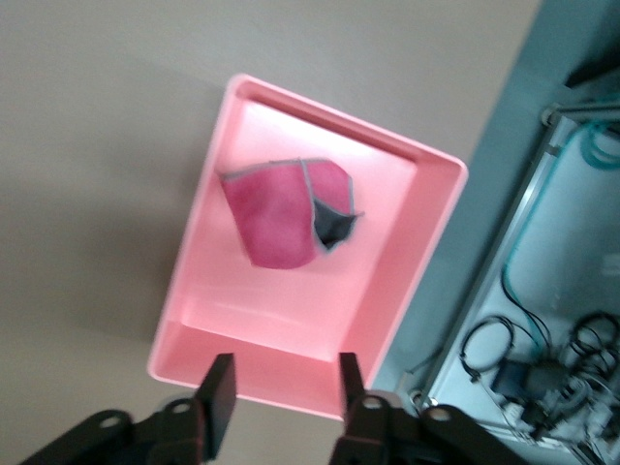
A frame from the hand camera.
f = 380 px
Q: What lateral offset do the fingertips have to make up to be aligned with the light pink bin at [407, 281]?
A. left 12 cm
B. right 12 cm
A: B
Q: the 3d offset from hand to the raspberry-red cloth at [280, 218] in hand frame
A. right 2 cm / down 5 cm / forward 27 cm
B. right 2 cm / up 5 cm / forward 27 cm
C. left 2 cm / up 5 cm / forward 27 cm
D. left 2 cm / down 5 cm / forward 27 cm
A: C
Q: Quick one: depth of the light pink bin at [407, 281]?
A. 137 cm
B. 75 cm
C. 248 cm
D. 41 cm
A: D
